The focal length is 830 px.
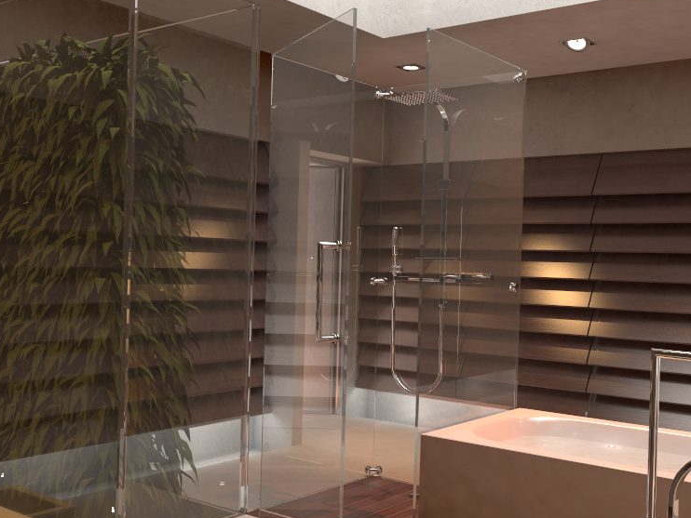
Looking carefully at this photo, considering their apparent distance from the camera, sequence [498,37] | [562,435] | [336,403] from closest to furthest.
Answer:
1. [336,403]
2. [562,435]
3. [498,37]

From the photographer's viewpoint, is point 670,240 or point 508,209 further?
point 670,240

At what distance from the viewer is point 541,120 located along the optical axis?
5.81 meters

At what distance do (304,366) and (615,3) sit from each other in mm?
2291

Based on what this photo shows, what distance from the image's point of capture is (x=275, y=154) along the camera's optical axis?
155 inches

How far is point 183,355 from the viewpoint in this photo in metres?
1.79

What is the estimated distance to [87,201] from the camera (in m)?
1.77

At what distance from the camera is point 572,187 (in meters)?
5.60

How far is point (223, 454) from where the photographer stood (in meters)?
1.88

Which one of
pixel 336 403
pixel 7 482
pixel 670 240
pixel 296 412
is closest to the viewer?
pixel 7 482

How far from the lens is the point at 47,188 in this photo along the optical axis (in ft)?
6.11

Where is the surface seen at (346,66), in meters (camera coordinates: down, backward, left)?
(-0.76, -3.26, -0.01)

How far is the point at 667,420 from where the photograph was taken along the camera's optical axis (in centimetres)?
517

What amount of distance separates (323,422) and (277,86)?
63.0 inches

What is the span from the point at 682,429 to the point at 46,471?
4.31 meters

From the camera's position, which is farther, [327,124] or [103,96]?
[327,124]

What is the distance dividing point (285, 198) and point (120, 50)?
6.91ft

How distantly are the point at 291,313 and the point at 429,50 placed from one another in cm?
129

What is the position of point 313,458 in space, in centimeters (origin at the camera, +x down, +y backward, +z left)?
(84, -344, 13)

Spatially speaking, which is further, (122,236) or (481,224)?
(481,224)

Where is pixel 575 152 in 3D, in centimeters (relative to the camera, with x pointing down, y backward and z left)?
(-74, -564, -158)

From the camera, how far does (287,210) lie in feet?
12.4

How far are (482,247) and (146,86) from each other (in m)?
2.40
